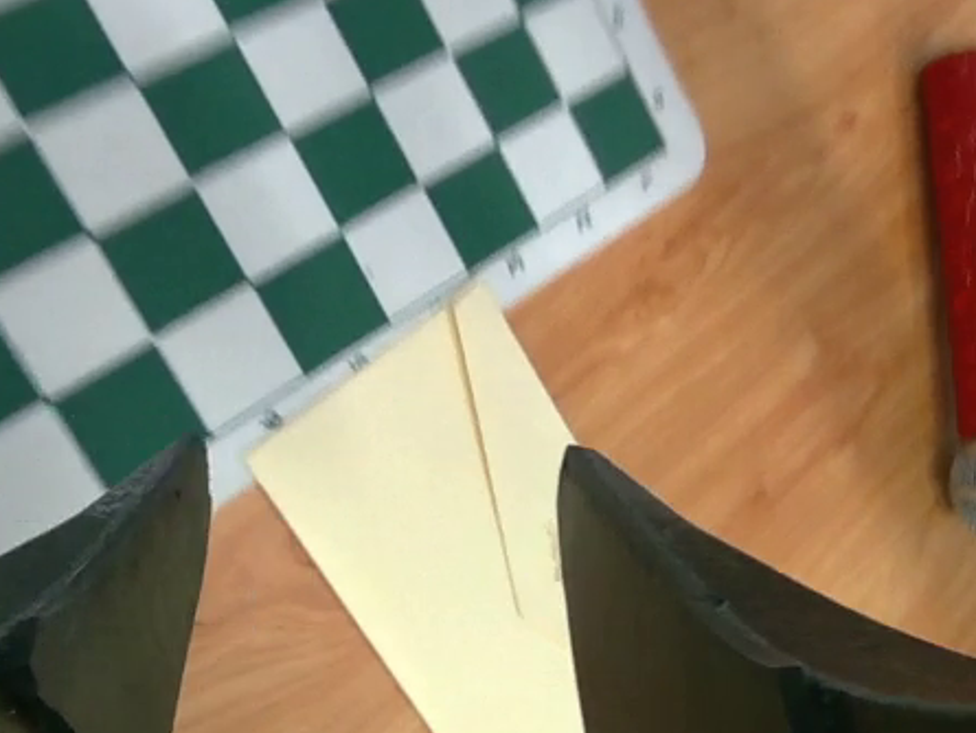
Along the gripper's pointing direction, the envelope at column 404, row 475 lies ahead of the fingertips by 3.8 inches.
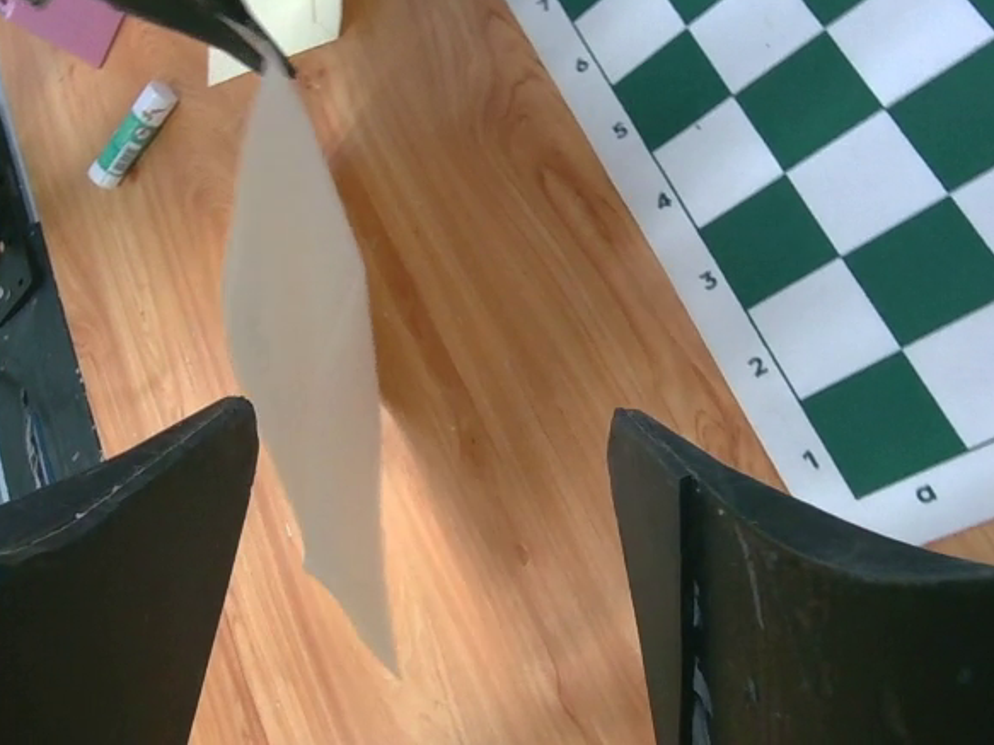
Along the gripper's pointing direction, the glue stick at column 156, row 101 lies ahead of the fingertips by 13.0 inches.
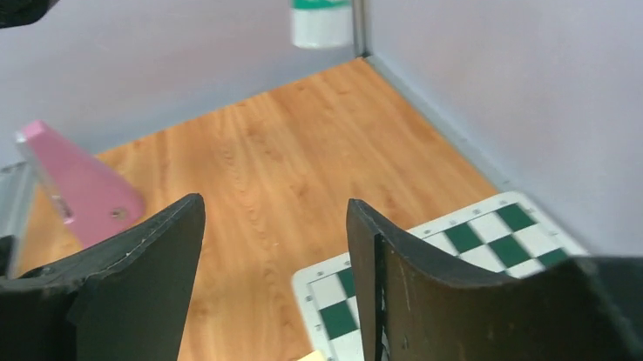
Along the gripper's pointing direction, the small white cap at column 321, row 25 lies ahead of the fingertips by 1.0 inches.
